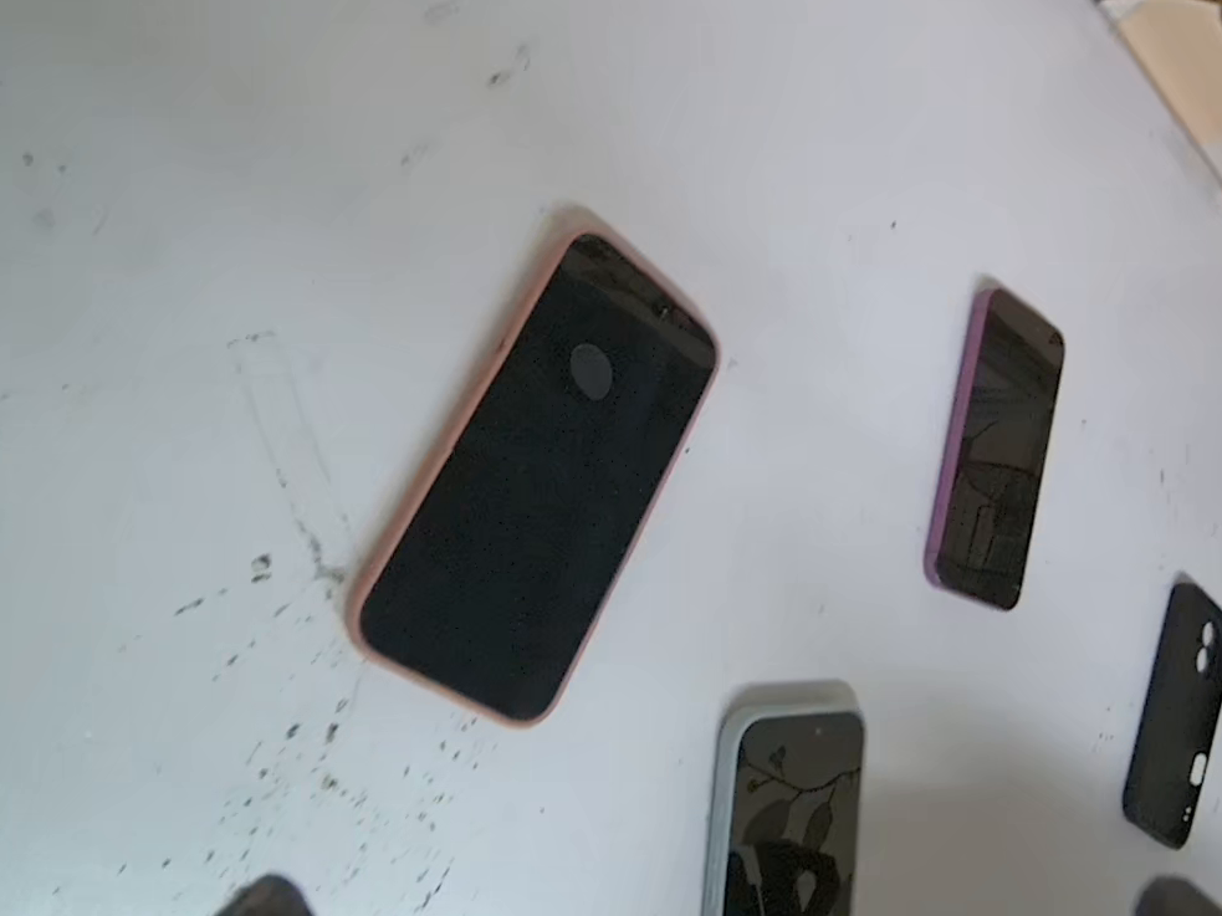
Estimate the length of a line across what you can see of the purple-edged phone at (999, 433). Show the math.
True size ≈ 14.5 cm
Endpoints: (969, 596), (1024, 304)
Size in the image = √((1024 − 969)² + (596 − 304)²) = 297 px
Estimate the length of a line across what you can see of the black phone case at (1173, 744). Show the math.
True size ≈ 15.3 cm
Endpoints: (1152, 836), (1208, 595)
Size in the image = √((1208 − 1152)² + (836 − 595)²) = 247 px
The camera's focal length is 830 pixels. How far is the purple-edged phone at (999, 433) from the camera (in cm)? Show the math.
Depth = focal length × true size ÷ size in the image = 830 × 14.5 ÷ 297 = 40.5 cm
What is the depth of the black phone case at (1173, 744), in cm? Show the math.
Depth = focal length × true size ÷ size in the image = 830 × 15.3 ÷ 247 = 51.4 cm
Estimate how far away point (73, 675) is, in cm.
20.9
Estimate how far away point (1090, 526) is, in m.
0.49
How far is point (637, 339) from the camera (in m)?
0.29
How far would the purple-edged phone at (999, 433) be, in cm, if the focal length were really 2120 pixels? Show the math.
Depth = focal length × true size ÷ size in the image = 2120 × 14.5 ÷ 297 = 103.5 cm
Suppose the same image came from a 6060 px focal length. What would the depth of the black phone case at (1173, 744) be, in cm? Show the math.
Depth = focal length × true size ÷ size in the image = 6060 × 15.3 ÷ 247 = 375.4 cm
